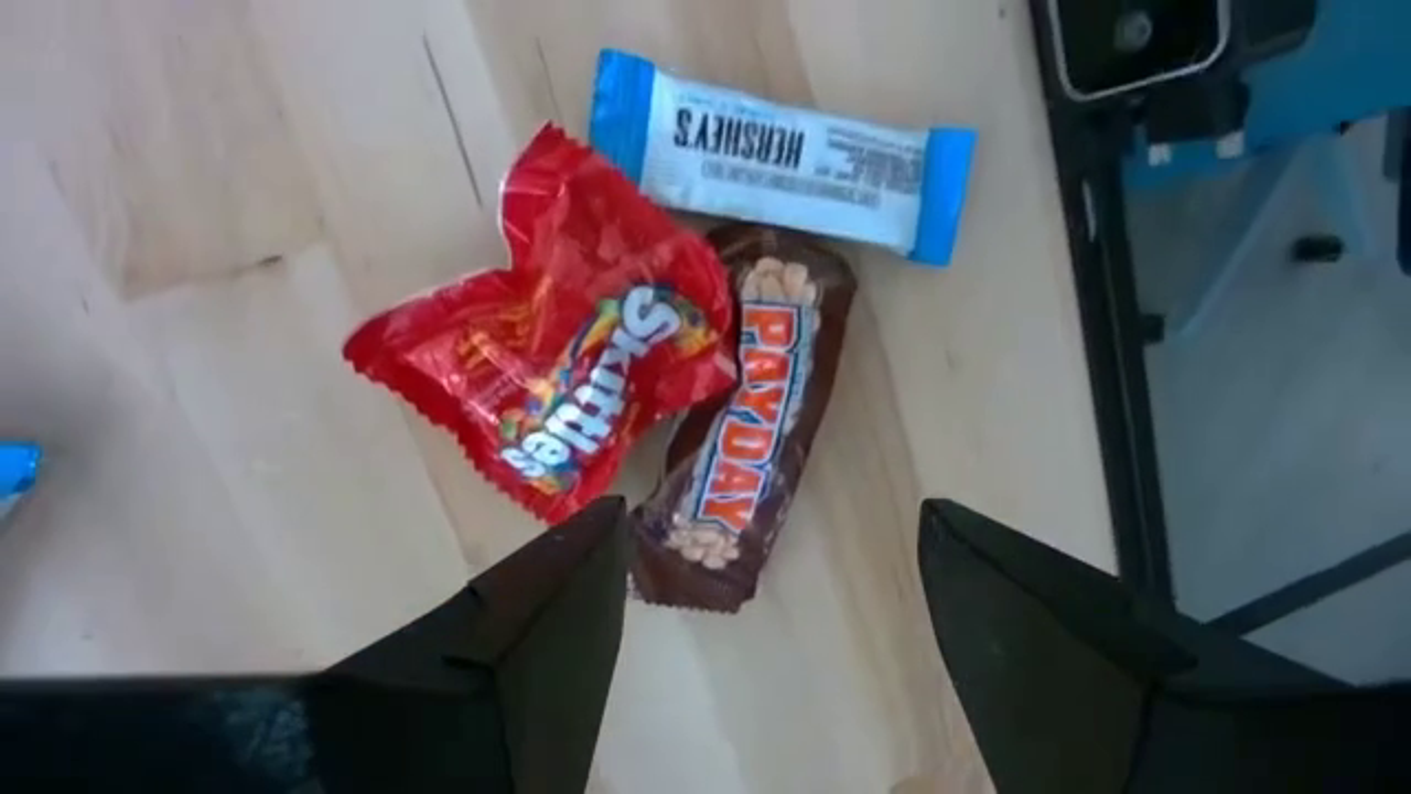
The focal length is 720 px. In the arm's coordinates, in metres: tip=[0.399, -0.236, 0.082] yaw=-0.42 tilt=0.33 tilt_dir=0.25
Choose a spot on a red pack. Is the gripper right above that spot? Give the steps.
Red pack: pixel (554, 373)
Going straight down, the gripper lands at: (685, 447)
Offset right in the picture ≈ -0.030 m
Offset up in the picture ≈ 0.019 m
Picture right, in the arm's axes = (cos(yaw), sin(yaw)) = (cos(-0.42), sin(-0.42)) = (0.913, -0.408)
Picture up, in the arm's axes = (-sin(yaw), cos(yaw)) = (0.408, 0.913)
Move = offset right · picture right + offset up · picture up = -0.030 · (0.913, -0.408) + 0.019 · (0.408, 0.913) = (-0.020, 0.030) m
New position = tip + move = (0.399, -0.236) + (-0.020, 0.030) = (0.379, -0.206) m
Length of the move = √((-0.020)² + 0.030²) = 0.036 m
Lined up (within 0.02 m)? 0.036 ≥ 0.02, so no
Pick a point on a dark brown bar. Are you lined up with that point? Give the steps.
Dark brown bar: pixel (744, 431)
Going straight down, the gripper lands at: (685, 447)
Offset right in the picture ≈ 0.012 m
Offset up in the picture ≈ 0.004 m
Picture right, in the arm's axes = (cos(yaw), sin(yaw)) = (cos(-0.42), sin(-0.42)) = (0.913, -0.408)
Picture up, in the arm's axes = (-sin(yaw), cos(yaw)) = (0.408, 0.913)
Move = offset right · picture right + offset up · picture up = 0.012 · (0.913, -0.408) + 0.004 · (0.408, 0.913) = (0.013, -0.001) m
New position = tip + move = (0.399, -0.236) + (0.013, -0.001) = (0.412, -0.237) m
Length of the move = √(0.013² + (-0.001)²) = 0.013 m
Lined up (within 0.02 m)? 0.013 < 0.02, so yes
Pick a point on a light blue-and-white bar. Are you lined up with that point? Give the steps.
Light blue-and-white bar: pixel (783, 155)
Going straight down, the gripper lands at: (685, 447)
Offset right in the picture ≈ 0.024 m
Offset up in the picture ≈ 0.068 m
Picture right, in the arm's axes = (cos(yaw), sin(yaw)) = (cos(-0.42), sin(-0.42)) = (0.913, -0.408)
Picture up, in the arm's axes = (-sin(yaw), cos(yaw)) = (0.408, 0.913)
Move = offset right · picture right + offset up · picture up = 0.024 · (0.913, -0.408) + 0.068 · (0.408, 0.913) = (0.050, 0.052) m
New position = tip + move = (0.399, -0.236) + (0.050, 0.052) = (0.449, -0.184) m
Length of the move = √(0.050² + 0.052²) = 0.072 m
Lined up (within 0.02 m)? 0.072 ≥ 0.02, so no
